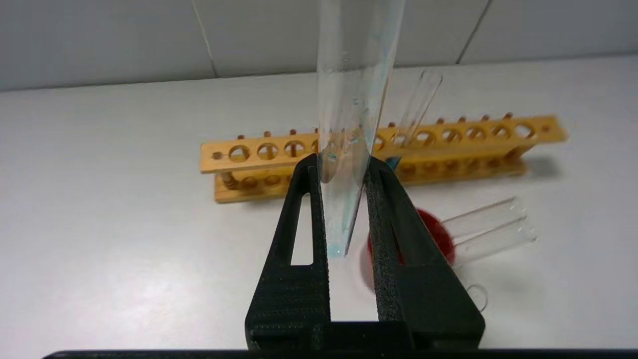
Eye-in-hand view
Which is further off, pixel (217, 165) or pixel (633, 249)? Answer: Pixel (633, 249) sits farther back.
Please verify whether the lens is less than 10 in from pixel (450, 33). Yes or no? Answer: No.
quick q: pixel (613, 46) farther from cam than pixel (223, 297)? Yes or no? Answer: Yes.
